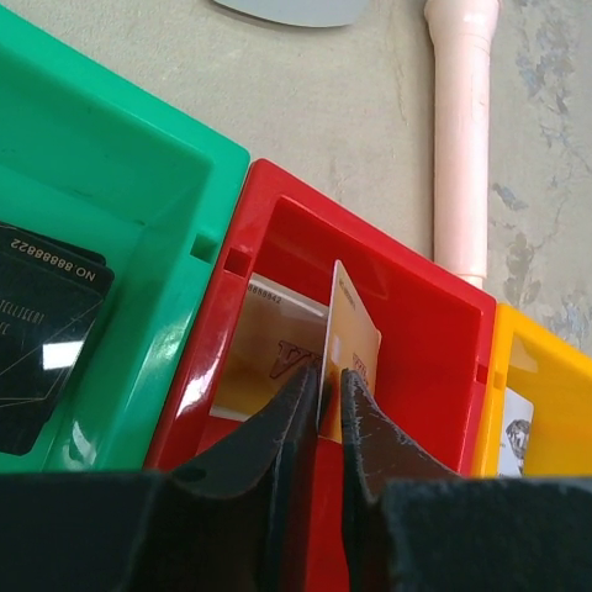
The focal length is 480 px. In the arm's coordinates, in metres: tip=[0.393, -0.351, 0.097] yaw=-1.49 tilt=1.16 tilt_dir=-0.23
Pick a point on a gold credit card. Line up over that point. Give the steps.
Gold credit card: at (353, 339)
Where the gripper would land: (328, 379)
Error right in the picture: about 0.021 m
Error up in the picture: about 0.016 m
Picture right, in the arm's axes = (cos(yaw), sin(yaw)) = (cos(-1.49), sin(-1.49)) = (0.081, -0.997)
Picture up, in the arm's axes = (-sin(yaw), cos(yaw)) = (0.997, 0.081)
Move = error right * picture right + error up * picture up = 0.021 * (0.081, -0.997) + 0.016 * (0.997, 0.081) = (0.018, -0.020) m
Goal = tip + move = (0.393, -0.351) + (0.018, -0.020) = (0.411, -0.371) m
Length of the move = sqrt(0.018^2 + (-0.020)^2) = 0.027 m
Lined up before moving (within 0.02 m)? 0.027 >= 0.02, so no
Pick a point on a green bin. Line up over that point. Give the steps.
Green bin: at (88, 160)
Where the gripper would land: (328, 379)
Error right in the picture: about -0.069 m
Error up in the picture: about 0.068 m
Picture right, in the arm's axes = (cos(yaw), sin(yaw)) = (cos(-1.49), sin(-1.49)) = (0.081, -0.997)
Picture up, in the arm's axes = (-sin(yaw), cos(yaw)) = (0.997, 0.081)
Move = error right * picture right + error up * picture up = -0.069 * (0.081, -0.997) + 0.068 * (0.997, 0.081) = (0.062, 0.074) m
Goal = tip + move = (0.393, -0.351) + (0.062, 0.074) = (0.455, -0.277) m
Length of the move = sqrt(0.062^2 + 0.074^2) = 0.097 m
Lined up before moving (within 0.02 m)? 0.097 >= 0.02, so no
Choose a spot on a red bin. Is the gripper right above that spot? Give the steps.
Red bin: at (433, 333)
Where the gripper would land: (328, 379)
Error right in the picture: about 0.070 m
Error up in the picture: about 0.023 m
Picture right, in the arm's axes = (cos(yaw), sin(yaw)) = (cos(-1.49), sin(-1.49)) = (0.081, -0.997)
Picture up, in the arm's axes = (-sin(yaw), cos(yaw)) = (0.997, 0.081)
Move = error right * picture right + error up * picture up = 0.070 * (0.081, -0.997) + 0.023 * (0.997, 0.081) = (0.029, -0.068) m
Goal = tip + move = (0.393, -0.351) + (0.029, -0.068) = (0.422, -0.419) m
Length of the move = sqrt(0.029^2 + (-0.068)^2) = 0.074 m
Lined up (within 0.02 m)? 0.074 >= 0.02, so no
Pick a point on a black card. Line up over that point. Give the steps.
Black card: at (20, 321)
Where the gripper would land: (328, 379)
Error right in the picture: about -0.080 m
Error up in the picture: about 0.017 m
Picture right, in the arm's axes = (cos(yaw), sin(yaw)) = (cos(-1.49), sin(-1.49)) = (0.081, -0.997)
Picture up, in the arm's axes = (-sin(yaw), cos(yaw)) = (0.997, 0.081)
Move = error right * picture right + error up * picture up = -0.080 * (0.081, -0.997) + 0.017 * (0.997, 0.081) = (0.010, 0.081) m
Goal = tip + move = (0.393, -0.351) + (0.010, 0.081) = (0.403, -0.270) m
Length of the move = sqrt(0.010^2 + 0.081^2) = 0.082 m
Lined up before moving (within 0.02 m)? 0.082 >= 0.02, so no
